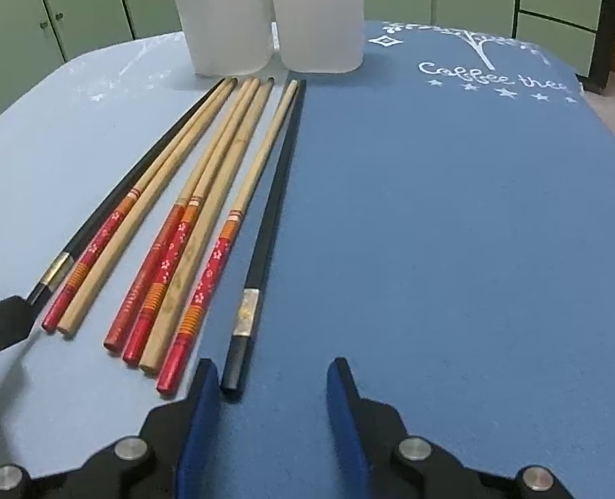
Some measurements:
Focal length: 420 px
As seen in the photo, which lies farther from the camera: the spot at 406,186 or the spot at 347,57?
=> The spot at 347,57
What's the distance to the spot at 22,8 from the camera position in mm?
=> 1066 millimetres
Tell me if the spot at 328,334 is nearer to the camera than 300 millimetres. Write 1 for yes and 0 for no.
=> 1
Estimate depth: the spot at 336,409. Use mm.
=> 108 millimetres
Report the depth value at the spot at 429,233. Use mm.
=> 175 millimetres
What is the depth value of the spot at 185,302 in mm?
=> 154 millimetres
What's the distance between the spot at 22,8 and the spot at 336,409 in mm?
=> 1697 millimetres
